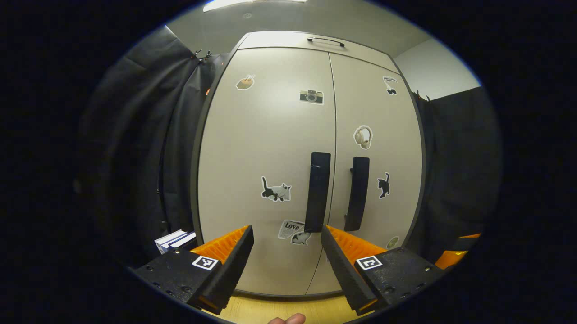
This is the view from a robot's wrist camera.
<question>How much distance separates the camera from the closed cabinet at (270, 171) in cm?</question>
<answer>19.8 centimeters.</answer>
